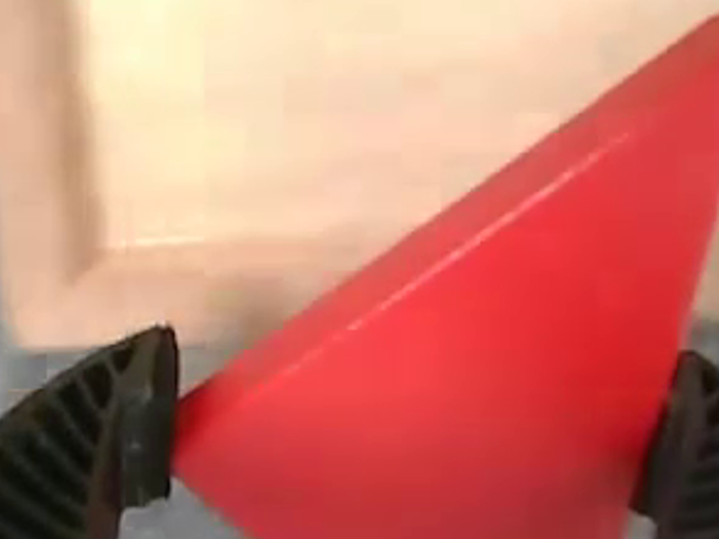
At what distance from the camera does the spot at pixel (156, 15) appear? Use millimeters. 131 millimeters
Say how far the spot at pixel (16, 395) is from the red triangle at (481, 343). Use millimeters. 81 millimeters
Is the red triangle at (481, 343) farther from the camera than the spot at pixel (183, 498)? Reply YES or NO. NO
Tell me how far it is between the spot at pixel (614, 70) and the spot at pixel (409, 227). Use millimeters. 33 millimeters
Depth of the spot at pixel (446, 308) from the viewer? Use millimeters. 106 millimeters
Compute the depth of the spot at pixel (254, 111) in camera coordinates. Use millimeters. 139 millimeters
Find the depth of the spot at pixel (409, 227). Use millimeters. 148 millimeters
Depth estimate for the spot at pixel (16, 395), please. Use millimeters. 160 millimeters
